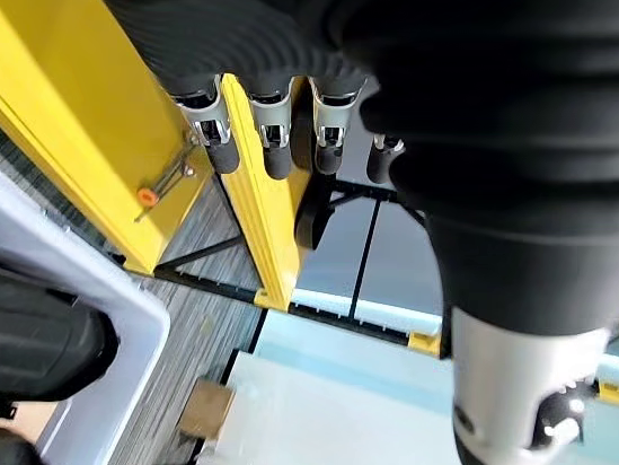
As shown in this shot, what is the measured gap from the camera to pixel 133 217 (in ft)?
2.49

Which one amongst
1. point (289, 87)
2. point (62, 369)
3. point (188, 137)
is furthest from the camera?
point (188, 137)

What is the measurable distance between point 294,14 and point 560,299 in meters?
0.07

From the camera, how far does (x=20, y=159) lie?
28.64 inches

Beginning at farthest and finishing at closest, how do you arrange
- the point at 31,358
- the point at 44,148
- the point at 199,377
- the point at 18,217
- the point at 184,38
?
the point at 199,377, the point at 44,148, the point at 31,358, the point at 18,217, the point at 184,38

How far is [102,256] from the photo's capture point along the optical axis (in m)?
0.40

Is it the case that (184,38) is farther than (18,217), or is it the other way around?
(18,217)

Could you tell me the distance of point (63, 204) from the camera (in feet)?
2.73

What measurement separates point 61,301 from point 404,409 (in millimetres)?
1636

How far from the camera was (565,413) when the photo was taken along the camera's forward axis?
60 mm

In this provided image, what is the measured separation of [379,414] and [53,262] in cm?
162.1

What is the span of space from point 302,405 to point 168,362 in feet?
2.26

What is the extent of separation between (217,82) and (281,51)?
0.04m

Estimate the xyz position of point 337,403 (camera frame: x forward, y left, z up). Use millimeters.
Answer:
(1631, -132, -806)

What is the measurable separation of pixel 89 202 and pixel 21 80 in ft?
0.71

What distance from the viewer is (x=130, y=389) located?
481 mm

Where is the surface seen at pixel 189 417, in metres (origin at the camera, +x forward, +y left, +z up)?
(1.341, 0.469, -0.726)

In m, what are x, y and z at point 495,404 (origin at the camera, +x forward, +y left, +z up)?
(0.065, -0.034, -0.032)

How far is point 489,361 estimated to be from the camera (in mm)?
63

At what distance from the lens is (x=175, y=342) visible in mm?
1250

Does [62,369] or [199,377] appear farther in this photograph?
[199,377]

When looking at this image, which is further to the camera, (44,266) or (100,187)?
(100,187)

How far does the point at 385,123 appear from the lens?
0.07m
